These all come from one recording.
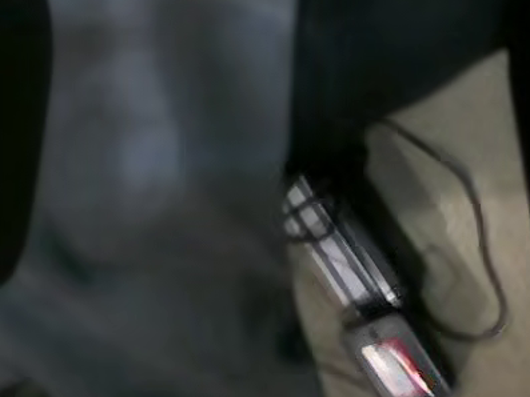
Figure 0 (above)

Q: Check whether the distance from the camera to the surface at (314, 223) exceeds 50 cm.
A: Yes.
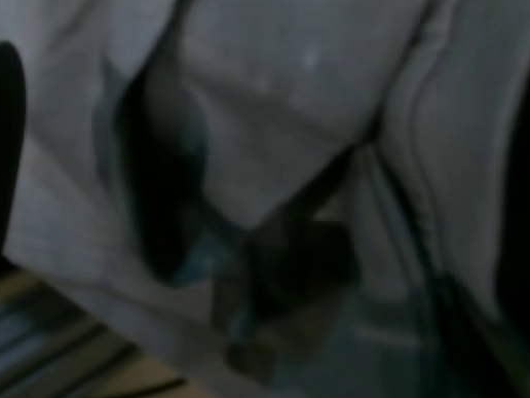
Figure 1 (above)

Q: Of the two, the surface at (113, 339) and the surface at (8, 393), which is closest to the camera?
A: The surface at (8, 393).
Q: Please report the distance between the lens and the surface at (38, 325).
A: Approximately 34.2 cm.
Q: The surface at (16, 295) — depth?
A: Approximately 36.1 cm.
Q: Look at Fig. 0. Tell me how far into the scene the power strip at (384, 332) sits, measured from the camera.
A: Approximately 91.3 cm.
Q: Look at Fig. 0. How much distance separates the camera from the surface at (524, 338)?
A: Approximately 94.0 cm.
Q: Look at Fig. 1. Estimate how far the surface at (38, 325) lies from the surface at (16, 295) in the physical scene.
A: Approximately 3.3 cm.
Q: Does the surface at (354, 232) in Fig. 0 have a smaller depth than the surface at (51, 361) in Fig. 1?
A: No.
